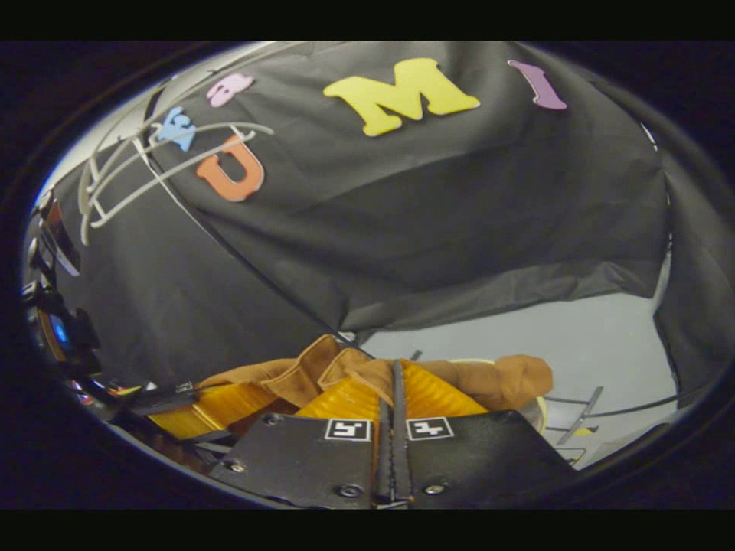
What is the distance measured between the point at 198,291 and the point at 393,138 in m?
0.963

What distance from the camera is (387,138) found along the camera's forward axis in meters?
0.719

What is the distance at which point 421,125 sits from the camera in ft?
2.216

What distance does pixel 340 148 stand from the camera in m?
0.740

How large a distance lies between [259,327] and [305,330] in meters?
0.223

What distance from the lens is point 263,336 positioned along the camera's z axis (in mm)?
1068

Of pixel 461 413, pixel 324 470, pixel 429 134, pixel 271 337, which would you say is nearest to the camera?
pixel 324 470

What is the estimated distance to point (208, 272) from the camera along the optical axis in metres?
0.832

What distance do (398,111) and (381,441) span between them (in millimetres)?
890

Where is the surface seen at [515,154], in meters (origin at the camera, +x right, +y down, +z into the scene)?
(0.483, -0.479, 0.648)

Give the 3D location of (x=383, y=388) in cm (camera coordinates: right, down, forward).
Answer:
(0.7, 5.9, 10.6)

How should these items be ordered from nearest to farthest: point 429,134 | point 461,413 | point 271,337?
1. point 461,413
2. point 429,134
3. point 271,337

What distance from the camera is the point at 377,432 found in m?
0.076

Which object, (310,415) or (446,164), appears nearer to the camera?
(310,415)

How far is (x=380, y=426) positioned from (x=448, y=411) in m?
0.030

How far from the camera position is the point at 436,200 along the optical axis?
2.799 ft

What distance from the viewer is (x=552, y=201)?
0.723 metres

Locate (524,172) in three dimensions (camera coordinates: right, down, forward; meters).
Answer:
(0.531, -0.424, 0.687)

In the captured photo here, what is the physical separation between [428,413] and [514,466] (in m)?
0.048

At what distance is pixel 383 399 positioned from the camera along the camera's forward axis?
3.91 inches

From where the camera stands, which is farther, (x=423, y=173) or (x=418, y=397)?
(x=423, y=173)

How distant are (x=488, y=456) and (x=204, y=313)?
1.133 metres

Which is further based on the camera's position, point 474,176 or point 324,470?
point 474,176
